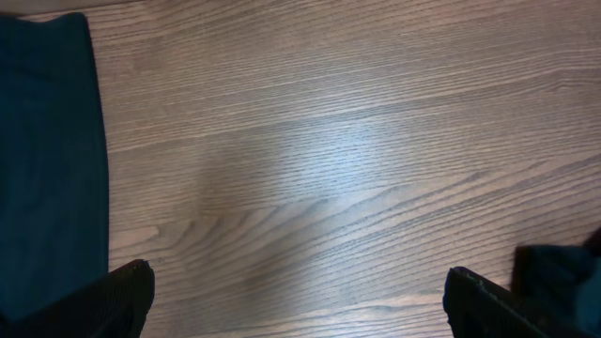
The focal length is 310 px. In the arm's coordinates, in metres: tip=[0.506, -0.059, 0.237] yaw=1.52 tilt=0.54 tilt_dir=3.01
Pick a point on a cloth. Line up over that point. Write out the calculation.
Cloth: at (53, 145)
Spot straight below the gripper: (289, 218)
Gap right in the picture ~ -0.252 m
Gap up in the picture ~ 0.076 m
Picture right, in the arm's axes = (cos(yaw), sin(yaw)) = (cos(1.52), sin(1.52)) = (0.051, 0.999)
Picture up, in the arm's axes = (-sin(yaw), cos(yaw)) = (-0.999, 0.051)
Move = gap right * picture right + gap up * picture up = -0.252 * (0.051, 0.999) + 0.076 * (-0.999, 0.051) = (-0.089, -0.248) m
New position = tip + move = (0.506, -0.059) + (-0.089, -0.248) = (0.417, -0.307) m
Length of the move = sqrt((-0.089)**2 + (-0.248)**2) = 0.263 m
Lined up before moving (within 0.02 m)? 0.263 >= 0.02, so no
